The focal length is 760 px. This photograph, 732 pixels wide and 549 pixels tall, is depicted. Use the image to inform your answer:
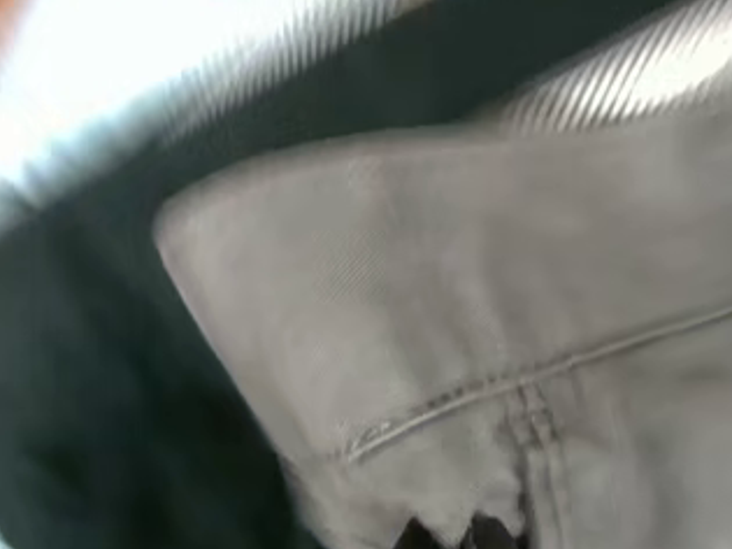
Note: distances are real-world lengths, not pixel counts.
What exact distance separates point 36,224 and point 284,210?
0.059m

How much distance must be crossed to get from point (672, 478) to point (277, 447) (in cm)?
9.6

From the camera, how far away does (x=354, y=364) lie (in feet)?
0.602

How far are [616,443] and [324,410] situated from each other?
0.071 metres

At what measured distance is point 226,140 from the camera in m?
0.196

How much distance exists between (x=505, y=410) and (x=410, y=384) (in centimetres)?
2.4

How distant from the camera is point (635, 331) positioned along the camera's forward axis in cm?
18.2

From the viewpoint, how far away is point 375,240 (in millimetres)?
188

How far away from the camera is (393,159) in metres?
0.192

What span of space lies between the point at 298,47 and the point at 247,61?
14 millimetres

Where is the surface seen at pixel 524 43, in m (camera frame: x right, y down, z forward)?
(0.041, -0.060, 0.193)

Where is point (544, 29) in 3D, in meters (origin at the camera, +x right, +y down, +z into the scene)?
(0.047, -0.064, 0.193)

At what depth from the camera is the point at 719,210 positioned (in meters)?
0.182

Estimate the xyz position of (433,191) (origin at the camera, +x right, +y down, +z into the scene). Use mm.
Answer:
(17, -21, 189)

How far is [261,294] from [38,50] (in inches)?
3.21

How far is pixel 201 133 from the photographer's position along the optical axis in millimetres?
196

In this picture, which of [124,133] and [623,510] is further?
[124,133]

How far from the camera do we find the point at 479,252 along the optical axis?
0.610 feet

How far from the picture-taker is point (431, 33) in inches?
7.74
